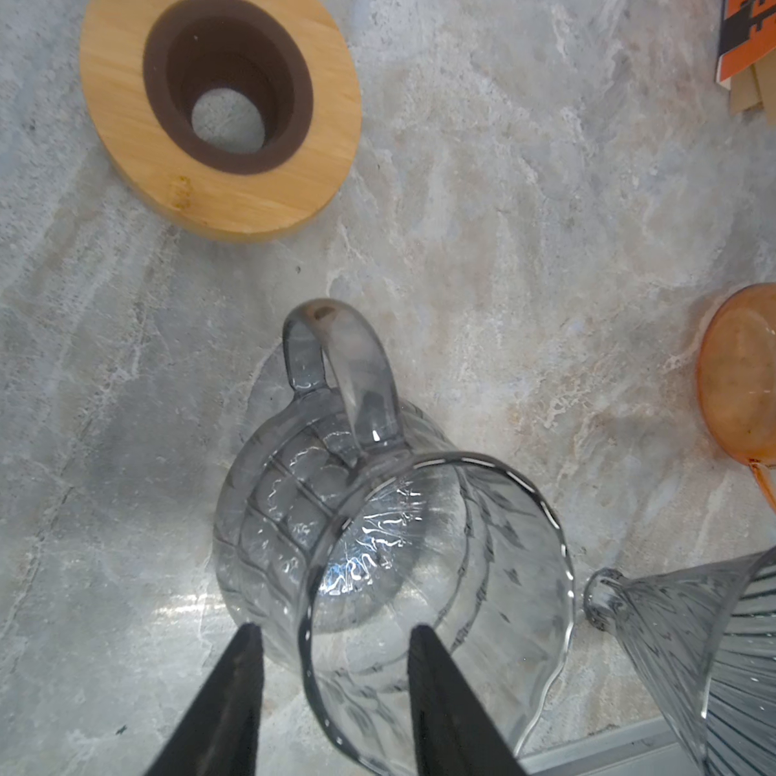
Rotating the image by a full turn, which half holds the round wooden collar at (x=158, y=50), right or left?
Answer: left
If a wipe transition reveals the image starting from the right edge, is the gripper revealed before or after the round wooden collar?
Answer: before
